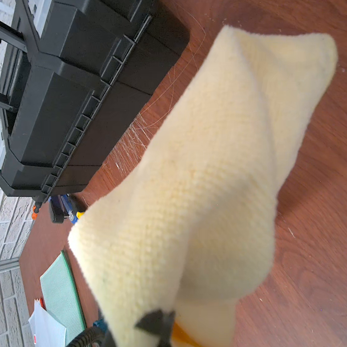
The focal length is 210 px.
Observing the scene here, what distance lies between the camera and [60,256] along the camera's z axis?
0.552m

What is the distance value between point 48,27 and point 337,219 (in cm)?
34.5

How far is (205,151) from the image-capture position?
0.071 metres

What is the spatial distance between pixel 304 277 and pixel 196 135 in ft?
0.749

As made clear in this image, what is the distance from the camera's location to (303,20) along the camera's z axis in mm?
237

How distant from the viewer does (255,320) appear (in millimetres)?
259

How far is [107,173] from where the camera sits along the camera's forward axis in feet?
1.407

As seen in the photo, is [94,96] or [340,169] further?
[94,96]

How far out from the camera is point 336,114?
220 millimetres

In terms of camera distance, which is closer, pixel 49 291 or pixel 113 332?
pixel 113 332

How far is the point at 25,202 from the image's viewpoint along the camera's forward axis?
0.655m

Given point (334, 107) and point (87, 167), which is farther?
point (87, 167)

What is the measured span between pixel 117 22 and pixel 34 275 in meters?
0.825

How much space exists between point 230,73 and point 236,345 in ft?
1.001

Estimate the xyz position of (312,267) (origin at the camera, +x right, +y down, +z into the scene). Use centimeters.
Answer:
(13.4, 8.7, 22.9)

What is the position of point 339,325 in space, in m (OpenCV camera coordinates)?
(0.150, 0.131, 0.218)

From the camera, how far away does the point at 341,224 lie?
0.218m
